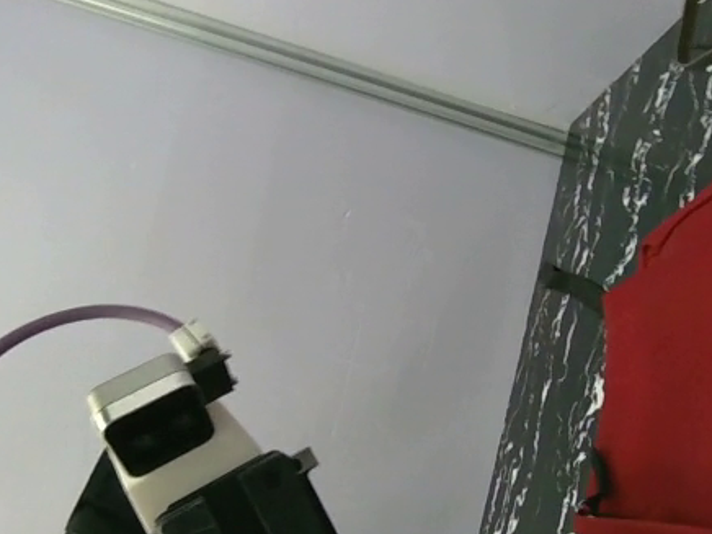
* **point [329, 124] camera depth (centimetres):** 76.2
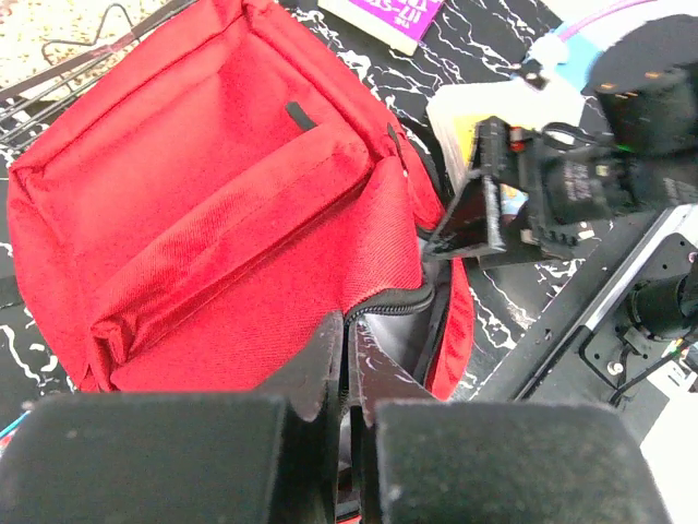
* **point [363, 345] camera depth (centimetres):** 10.9
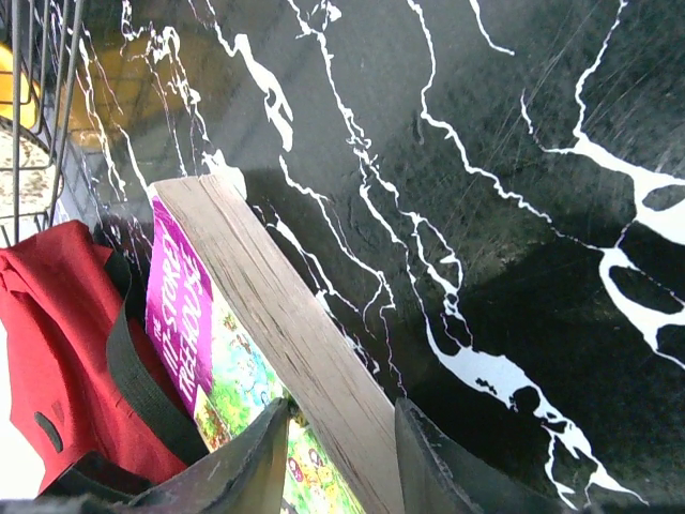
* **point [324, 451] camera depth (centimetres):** 11.0
